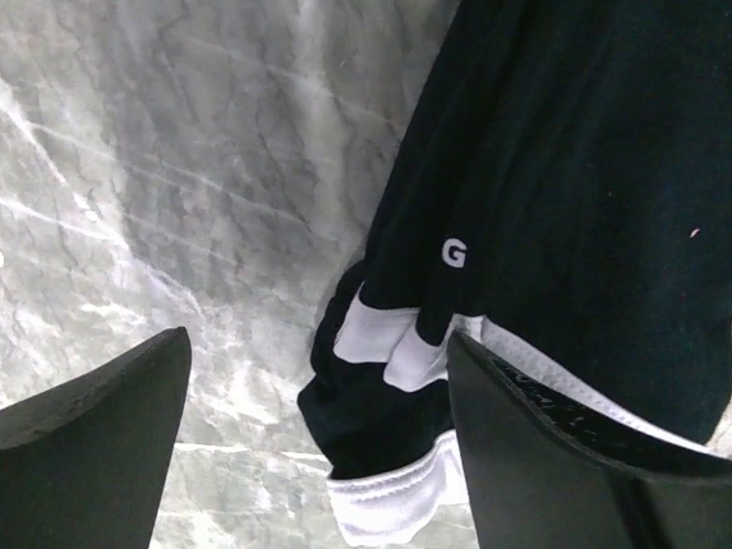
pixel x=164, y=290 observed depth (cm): 16.1
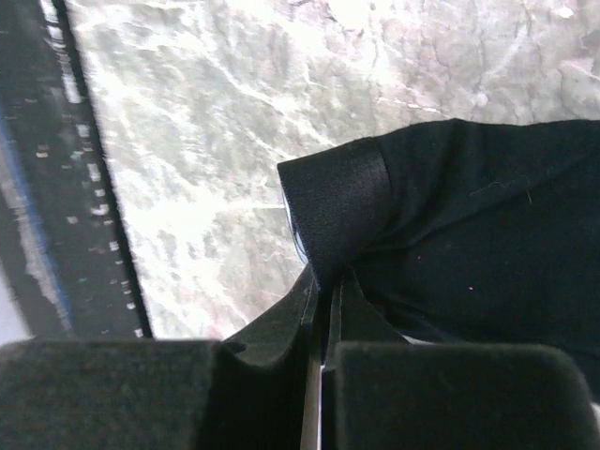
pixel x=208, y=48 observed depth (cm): 16.2
